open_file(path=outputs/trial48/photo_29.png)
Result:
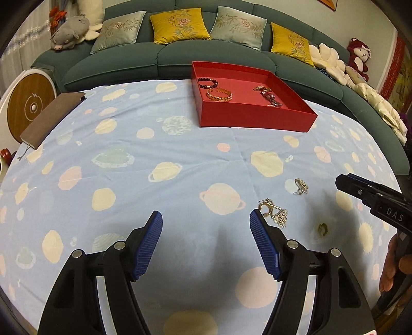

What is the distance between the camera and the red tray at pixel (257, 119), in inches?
10.0 in
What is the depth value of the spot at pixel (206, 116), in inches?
9.3 in
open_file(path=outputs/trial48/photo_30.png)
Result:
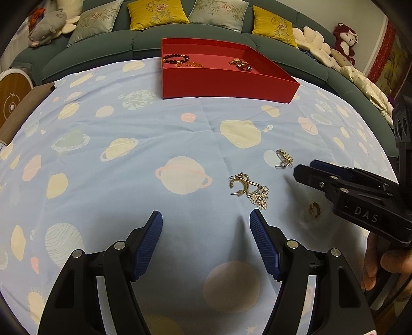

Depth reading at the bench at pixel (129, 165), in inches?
5.7 in
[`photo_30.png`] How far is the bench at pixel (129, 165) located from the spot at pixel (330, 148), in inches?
11.8 in
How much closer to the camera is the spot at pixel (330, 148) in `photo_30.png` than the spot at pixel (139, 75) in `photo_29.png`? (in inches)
20.4 in
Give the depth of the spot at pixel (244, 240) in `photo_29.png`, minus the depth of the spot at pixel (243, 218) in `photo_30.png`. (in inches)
0.9 in
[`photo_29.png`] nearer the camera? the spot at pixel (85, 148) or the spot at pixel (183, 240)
the spot at pixel (183, 240)
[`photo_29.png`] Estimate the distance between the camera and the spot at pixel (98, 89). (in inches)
13.1 in
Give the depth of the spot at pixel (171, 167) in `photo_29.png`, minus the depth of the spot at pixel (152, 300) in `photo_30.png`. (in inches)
4.5 in
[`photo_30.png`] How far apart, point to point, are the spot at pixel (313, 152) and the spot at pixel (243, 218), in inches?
6.2 in
